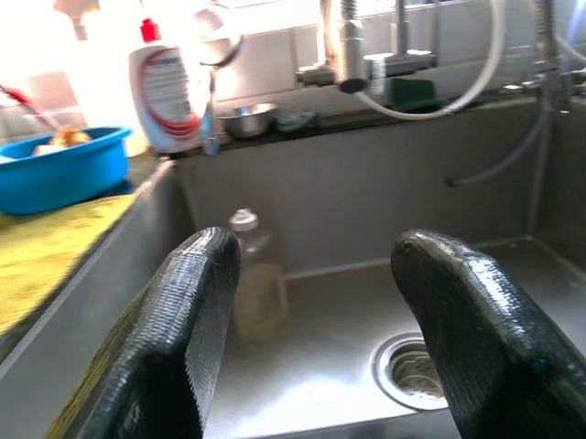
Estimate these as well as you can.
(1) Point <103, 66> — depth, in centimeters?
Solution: About 46.8 cm from the camera.
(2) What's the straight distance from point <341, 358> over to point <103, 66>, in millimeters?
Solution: It comes to 469 mm.
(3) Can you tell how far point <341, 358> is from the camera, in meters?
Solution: 0.447 m.
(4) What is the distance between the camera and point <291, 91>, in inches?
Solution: 20.5 in from the camera.
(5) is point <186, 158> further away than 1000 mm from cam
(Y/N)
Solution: N.
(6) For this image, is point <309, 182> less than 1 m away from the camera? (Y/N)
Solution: Y.
